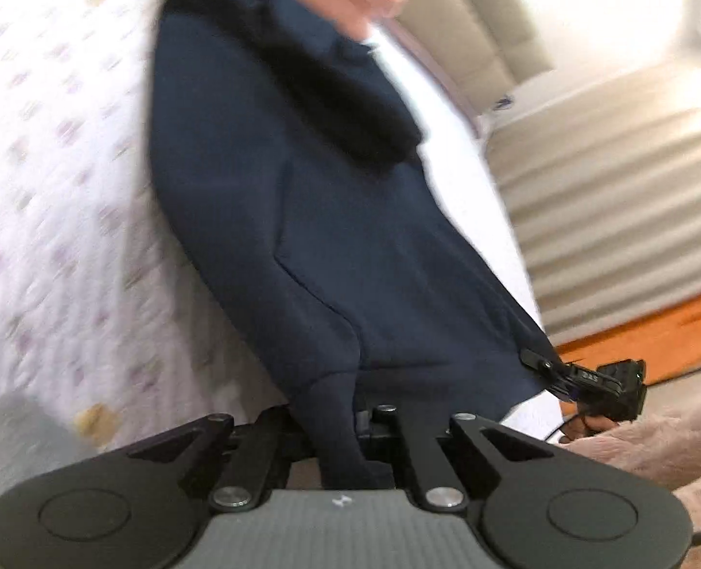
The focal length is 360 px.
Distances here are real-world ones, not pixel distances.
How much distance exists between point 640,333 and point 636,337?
0.101ft

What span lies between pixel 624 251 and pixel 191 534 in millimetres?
2044

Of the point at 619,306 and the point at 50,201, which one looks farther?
the point at 619,306

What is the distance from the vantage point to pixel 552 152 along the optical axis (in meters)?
1.753

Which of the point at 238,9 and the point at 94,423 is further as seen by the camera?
the point at 238,9

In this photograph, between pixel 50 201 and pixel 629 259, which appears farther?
pixel 629 259

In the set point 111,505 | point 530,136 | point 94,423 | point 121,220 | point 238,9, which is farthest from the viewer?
point 530,136

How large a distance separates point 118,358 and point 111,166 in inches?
3.77

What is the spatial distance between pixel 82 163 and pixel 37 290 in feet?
0.221

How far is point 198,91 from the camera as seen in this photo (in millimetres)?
204

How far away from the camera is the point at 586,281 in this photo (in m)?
1.578

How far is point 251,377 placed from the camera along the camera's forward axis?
0.584 ft

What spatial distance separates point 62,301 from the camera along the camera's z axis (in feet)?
0.360

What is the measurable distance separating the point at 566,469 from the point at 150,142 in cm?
22.2

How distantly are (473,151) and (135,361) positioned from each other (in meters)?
1.450

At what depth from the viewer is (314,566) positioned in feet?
0.135

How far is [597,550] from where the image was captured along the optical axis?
3.6 cm

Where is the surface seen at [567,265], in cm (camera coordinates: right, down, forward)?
(114.1, -11.0, 165.0)

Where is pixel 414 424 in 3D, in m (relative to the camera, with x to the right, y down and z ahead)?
(0.017, 0.037, 0.089)

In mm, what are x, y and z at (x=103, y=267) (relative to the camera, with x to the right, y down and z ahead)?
(-107, -9, 130)

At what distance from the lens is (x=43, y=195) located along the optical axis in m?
0.110

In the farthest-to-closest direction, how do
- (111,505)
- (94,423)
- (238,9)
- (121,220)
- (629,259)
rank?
(629,259) > (238,9) > (121,220) > (94,423) > (111,505)

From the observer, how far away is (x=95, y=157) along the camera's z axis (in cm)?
13.7
